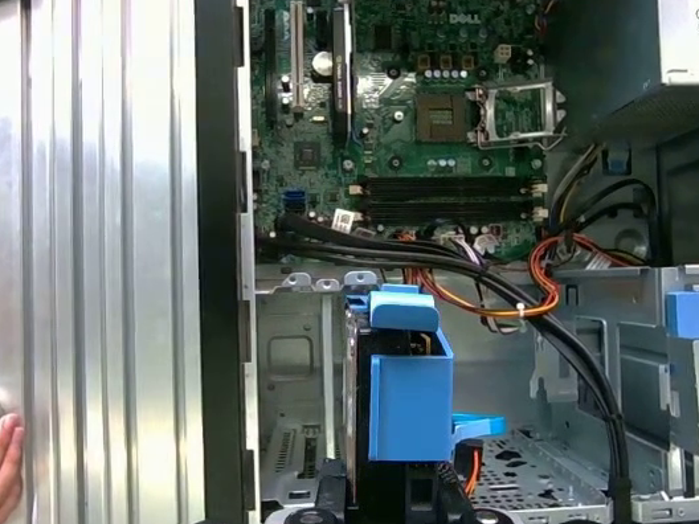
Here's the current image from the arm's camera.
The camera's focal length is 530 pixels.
### Please report the distance between the lens and pixel (x=140, y=347). Tell me briefly.
16.7 in from the camera.

### How far into the scene is pixel (x=380, y=48), counting from the camera? Tell me briefly.
I'd estimate 17.0 in.

### Let me know the depth of pixel (x=487, y=12). Tell me briefly.
Roughly 17.2 in.

### Pixel (x=511, y=188) — depth? Tell me briefly.
Maybe 16.9 in.

### At what distance from the camera does pixel (x=53, y=122) appear? Tell me briefly.
It's about 16.9 in away.

### Estimate the distance from the camera to pixel (x=415, y=230). Tell me briefly.
It's about 16.4 in away.

### how far away is pixel (x=481, y=406) from the camera in this shot
Tell me briefly.
17.4 in.

